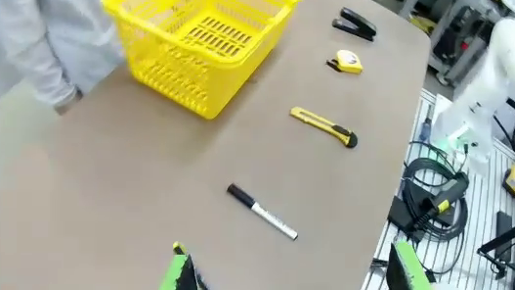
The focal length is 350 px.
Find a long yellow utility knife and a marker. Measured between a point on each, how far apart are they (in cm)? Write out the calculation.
Long yellow utility knife: at (346, 135), depth ≈ 69.2 cm
Marker: at (235, 191), depth ≈ 57.2 cm
Gap in the image plane ≈ 23.2 cm
Depth gap = 69.2 − 57.2 = 12.0 cm
Total distance = √(gap in the image plane² + depth gap²) = √(23.2² + 12.0²) = 26.1 cm
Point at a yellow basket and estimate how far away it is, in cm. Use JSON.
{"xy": [200, 18], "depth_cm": 77.4}
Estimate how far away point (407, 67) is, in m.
0.890
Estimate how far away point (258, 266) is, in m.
0.526
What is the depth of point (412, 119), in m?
0.787
